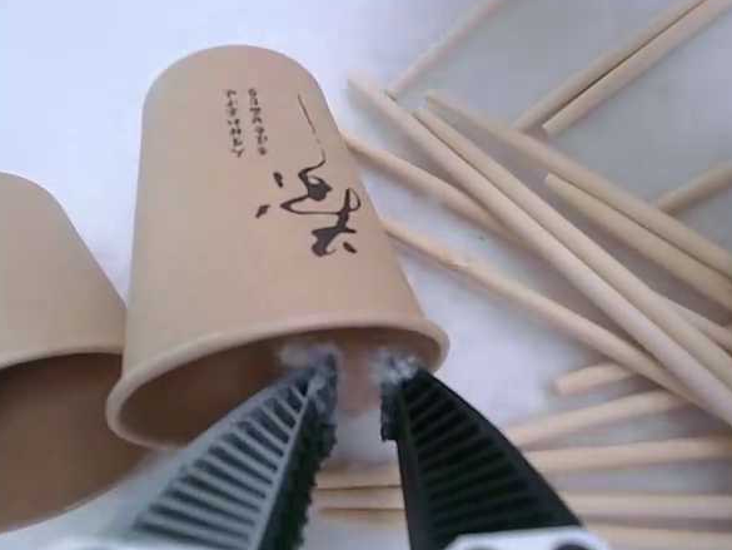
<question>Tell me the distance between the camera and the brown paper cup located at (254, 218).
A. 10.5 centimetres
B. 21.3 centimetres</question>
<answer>A.</answer>
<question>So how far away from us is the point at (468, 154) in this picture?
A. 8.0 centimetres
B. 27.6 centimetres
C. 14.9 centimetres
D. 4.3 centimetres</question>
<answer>C.</answer>
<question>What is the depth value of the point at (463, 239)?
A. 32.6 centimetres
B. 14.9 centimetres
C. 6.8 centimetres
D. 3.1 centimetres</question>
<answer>B.</answer>
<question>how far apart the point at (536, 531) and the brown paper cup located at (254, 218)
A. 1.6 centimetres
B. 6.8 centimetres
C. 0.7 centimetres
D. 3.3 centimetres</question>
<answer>B.</answer>
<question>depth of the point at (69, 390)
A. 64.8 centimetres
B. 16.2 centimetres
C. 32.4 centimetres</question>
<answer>B.</answer>
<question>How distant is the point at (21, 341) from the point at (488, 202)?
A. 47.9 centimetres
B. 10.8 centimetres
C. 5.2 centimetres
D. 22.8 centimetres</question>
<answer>B.</answer>
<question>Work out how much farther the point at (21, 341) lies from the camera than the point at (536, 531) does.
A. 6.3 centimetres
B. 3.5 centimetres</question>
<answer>B.</answer>
